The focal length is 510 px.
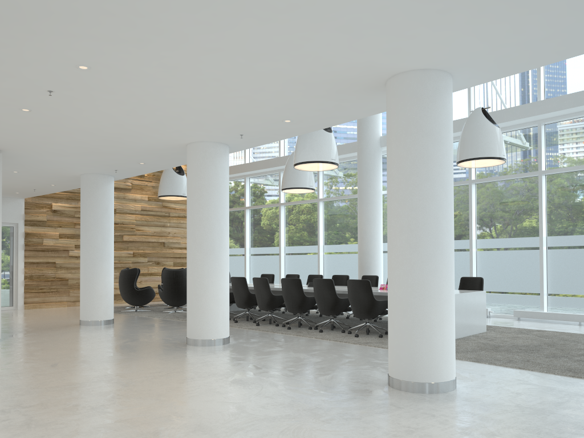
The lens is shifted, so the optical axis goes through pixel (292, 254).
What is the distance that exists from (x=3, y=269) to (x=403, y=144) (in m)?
12.8

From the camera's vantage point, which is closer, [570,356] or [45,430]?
[45,430]

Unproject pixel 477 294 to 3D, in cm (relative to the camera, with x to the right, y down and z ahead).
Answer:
(320, 70, 876)

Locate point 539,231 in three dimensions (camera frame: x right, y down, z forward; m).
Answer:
(5.28, -0.47, 10.79)

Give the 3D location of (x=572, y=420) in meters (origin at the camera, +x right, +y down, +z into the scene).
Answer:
(2.20, 1.30, 3.97)

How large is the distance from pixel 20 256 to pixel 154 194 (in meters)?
4.63

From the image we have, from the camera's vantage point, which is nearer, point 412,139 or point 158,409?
point 158,409

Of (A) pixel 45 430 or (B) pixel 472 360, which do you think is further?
(B) pixel 472 360

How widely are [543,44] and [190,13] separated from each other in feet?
9.70

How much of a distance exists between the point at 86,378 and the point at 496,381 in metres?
4.37

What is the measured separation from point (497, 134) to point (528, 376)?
5.11 meters

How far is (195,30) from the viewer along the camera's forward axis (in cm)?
404

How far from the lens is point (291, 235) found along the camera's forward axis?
16.2 m

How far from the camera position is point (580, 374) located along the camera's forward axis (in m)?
5.53

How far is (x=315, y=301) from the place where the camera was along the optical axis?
31.4 feet

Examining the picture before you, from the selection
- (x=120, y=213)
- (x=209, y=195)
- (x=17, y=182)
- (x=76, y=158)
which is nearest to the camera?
(x=209, y=195)

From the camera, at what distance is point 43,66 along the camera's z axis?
4.75 meters

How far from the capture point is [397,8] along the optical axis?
3.70m

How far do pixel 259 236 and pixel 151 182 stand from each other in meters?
4.04

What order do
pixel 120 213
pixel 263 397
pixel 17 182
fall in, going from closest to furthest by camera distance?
pixel 263 397 < pixel 17 182 < pixel 120 213

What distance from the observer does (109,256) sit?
10.5m

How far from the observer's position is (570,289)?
413 inches

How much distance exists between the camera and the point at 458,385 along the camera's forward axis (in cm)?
512
